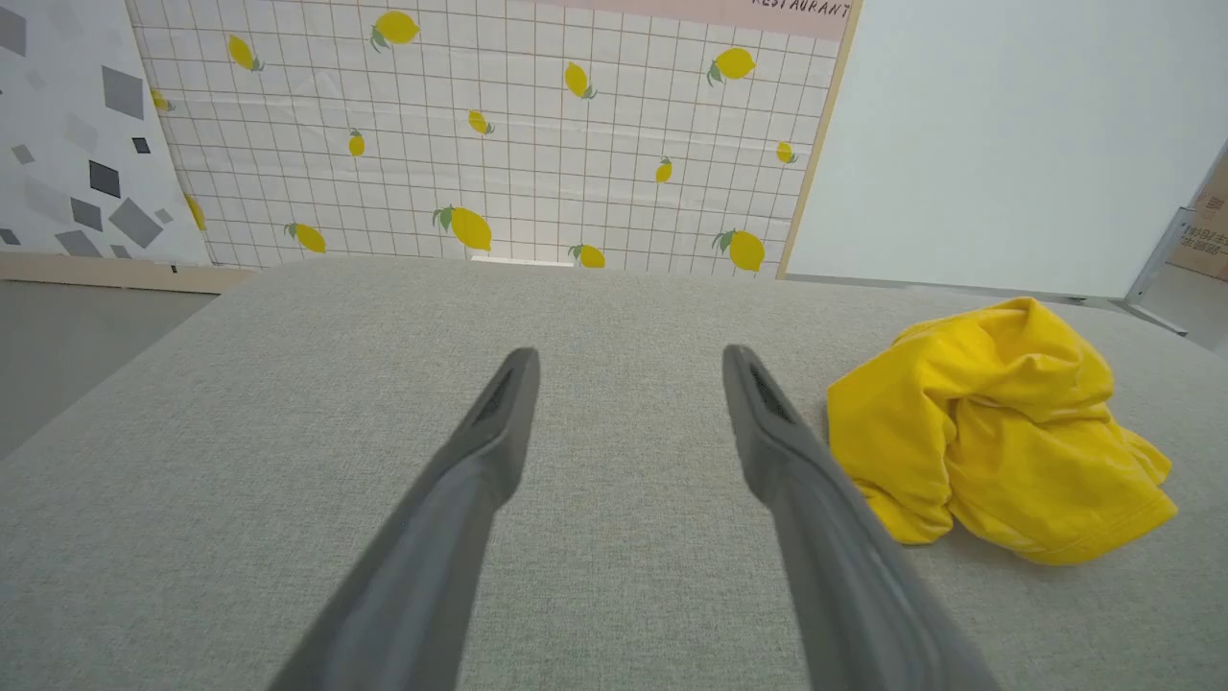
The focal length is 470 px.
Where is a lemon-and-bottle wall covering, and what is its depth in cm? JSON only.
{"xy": [578, 132], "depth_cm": 87.1}
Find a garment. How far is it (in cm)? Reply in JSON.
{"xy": [979, 438], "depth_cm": 22.4}
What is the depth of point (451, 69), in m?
0.808
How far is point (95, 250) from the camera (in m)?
0.954
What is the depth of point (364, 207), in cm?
92.9
